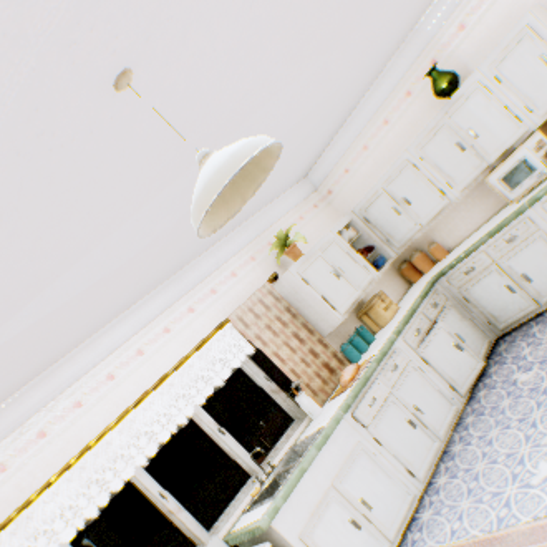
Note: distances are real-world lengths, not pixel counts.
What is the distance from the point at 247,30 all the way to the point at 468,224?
4782 millimetres

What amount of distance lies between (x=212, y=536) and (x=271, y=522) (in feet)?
2.76

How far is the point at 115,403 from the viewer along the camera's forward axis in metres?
4.51

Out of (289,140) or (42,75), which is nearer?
(42,75)

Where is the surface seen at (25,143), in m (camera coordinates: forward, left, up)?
(2.03, 0.93, 0.47)

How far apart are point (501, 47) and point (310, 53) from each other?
100 inches

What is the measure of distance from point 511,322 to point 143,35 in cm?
555

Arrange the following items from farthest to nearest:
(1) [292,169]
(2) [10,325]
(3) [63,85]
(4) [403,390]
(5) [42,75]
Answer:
(1) [292,169]
(4) [403,390]
(2) [10,325]
(3) [63,85]
(5) [42,75]

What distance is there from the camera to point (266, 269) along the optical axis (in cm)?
644

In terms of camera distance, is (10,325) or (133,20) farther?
(10,325)

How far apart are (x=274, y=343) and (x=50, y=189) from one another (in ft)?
11.9

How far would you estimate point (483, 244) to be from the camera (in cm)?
618

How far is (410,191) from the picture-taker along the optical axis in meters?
6.70

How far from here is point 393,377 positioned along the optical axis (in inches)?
210

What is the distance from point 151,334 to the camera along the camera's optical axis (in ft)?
16.8

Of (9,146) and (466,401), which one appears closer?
(9,146)

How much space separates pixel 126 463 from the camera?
14.2ft

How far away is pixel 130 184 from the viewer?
306 centimetres

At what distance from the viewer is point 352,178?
7.48 metres

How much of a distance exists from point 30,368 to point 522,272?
16.9ft

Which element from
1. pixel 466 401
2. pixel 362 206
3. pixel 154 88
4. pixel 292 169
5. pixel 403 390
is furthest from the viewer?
pixel 362 206

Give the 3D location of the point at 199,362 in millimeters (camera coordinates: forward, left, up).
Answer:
(5208, 749, -911)

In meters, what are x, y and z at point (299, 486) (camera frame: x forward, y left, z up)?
(4.11, -0.21, -1.74)
